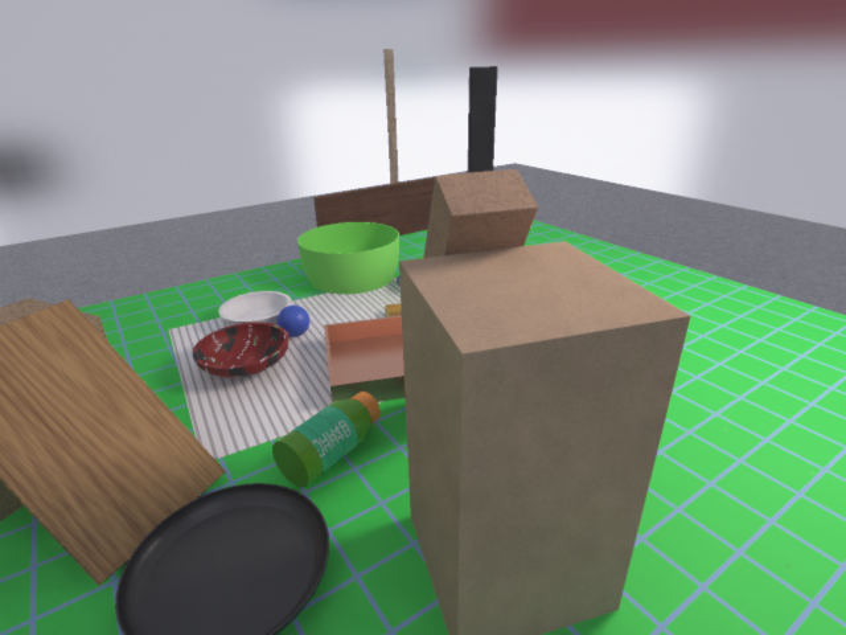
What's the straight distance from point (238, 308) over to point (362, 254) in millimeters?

183 millimeters

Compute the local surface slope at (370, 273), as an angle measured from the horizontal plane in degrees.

81 degrees

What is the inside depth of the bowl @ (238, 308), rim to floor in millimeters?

18 millimeters

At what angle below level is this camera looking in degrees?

27 degrees

